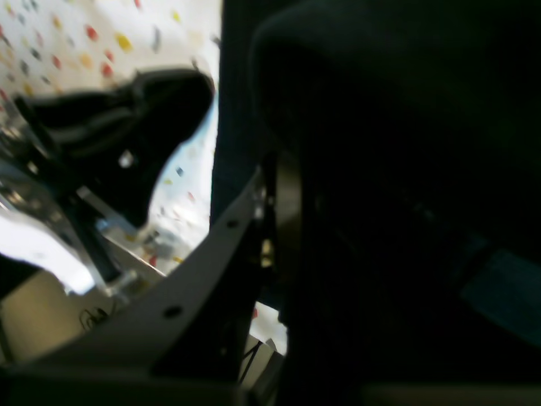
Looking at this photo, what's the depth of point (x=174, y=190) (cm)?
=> about 24.2 centimetres
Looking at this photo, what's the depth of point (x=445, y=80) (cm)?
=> about 11.8 centimetres
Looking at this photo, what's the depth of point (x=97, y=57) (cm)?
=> about 23.2 centimetres
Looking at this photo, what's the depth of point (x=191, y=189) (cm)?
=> about 23.3 centimetres
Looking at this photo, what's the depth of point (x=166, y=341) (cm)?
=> about 5.1 centimetres
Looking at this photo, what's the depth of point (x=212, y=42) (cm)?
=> about 18.2 centimetres
